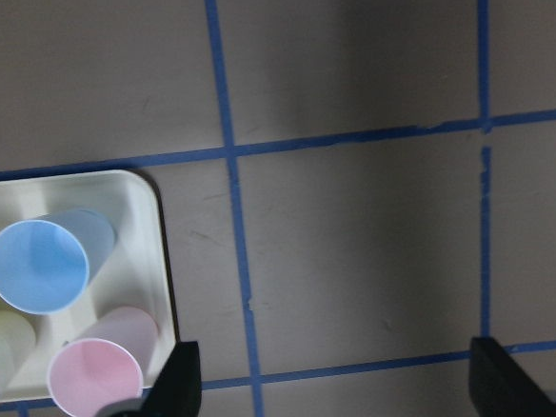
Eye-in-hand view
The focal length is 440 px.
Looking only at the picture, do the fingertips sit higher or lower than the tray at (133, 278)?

Lower.

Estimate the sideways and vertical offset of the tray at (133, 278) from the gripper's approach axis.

0.174 m left / 0.059 m down.

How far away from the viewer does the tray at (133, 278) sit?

0.431 m.

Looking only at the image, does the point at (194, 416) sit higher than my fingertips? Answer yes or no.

No.

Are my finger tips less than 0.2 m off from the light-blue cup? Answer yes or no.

No.

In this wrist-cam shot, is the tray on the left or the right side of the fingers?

Left.

